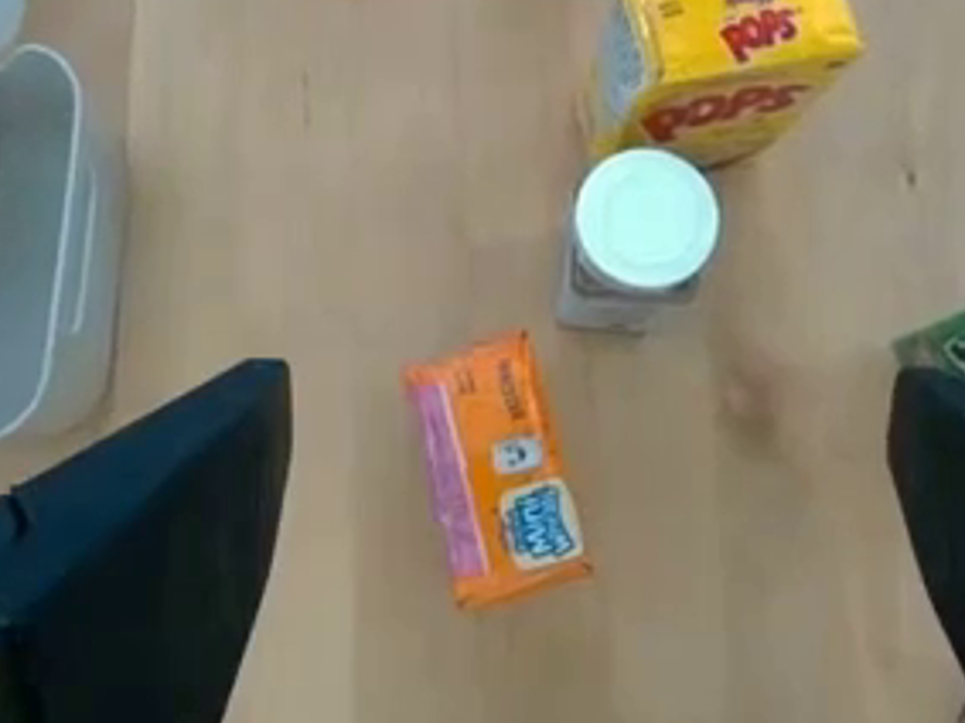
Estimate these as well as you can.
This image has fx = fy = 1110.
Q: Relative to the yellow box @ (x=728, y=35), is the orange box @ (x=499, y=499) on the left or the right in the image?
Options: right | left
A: left
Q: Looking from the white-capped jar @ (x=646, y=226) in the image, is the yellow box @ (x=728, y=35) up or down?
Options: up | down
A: up
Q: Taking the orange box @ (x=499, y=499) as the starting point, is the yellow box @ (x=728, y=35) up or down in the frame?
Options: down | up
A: up
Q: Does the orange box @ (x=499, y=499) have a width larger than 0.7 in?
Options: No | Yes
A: Yes
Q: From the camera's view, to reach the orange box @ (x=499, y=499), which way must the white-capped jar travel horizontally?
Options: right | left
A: left
